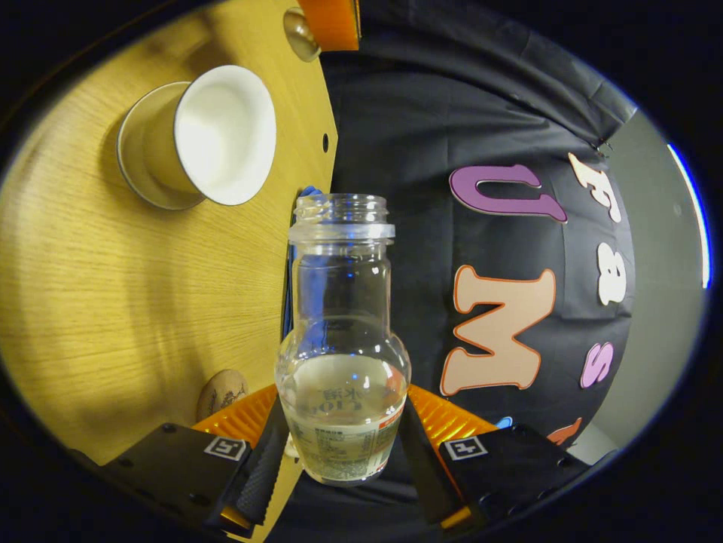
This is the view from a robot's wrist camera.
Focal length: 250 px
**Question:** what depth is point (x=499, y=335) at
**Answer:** About 50.5 centimeters

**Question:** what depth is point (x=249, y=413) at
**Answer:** About 8.8 centimeters

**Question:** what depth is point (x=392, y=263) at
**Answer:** About 56.6 centimeters

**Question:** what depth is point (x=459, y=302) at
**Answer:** About 52.8 centimeters

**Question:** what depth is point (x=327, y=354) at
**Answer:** About 8.7 centimeters

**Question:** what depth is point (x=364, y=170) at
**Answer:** About 60.6 centimeters

